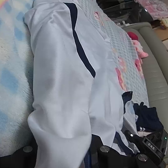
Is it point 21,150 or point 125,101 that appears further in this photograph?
point 125,101

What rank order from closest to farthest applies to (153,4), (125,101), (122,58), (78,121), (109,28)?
(78,121)
(125,101)
(122,58)
(109,28)
(153,4)

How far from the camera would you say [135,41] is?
108.6 cm

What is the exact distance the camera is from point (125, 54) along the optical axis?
0.863 meters

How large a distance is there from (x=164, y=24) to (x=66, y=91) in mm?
1901

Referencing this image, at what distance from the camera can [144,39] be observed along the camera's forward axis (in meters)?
1.375

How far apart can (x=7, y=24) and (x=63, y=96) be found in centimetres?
7.6

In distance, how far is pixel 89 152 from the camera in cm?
7.8

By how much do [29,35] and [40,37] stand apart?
0.019 m

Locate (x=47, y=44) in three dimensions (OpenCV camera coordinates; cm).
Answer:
(-2.9, -3.3, 9.8)

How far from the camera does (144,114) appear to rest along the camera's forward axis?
50.7 cm

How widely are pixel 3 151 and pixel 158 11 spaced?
2174 mm

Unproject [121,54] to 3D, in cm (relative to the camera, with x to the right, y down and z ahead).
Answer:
(25.6, -19.4, 81.7)

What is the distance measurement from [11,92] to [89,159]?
0.067 meters

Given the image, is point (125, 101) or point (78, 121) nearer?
point (78, 121)

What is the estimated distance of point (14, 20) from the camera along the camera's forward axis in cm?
9.6

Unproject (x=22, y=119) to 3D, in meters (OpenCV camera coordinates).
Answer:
(-0.040, 0.023, 0.074)

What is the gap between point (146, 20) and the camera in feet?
5.680

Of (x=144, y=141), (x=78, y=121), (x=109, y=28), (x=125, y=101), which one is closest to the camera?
(x=78, y=121)

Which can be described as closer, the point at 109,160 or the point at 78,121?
the point at 109,160

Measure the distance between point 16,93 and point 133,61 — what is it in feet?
3.277

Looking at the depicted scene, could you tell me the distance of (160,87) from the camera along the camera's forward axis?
0.997 metres

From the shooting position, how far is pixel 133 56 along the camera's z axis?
0.993 metres
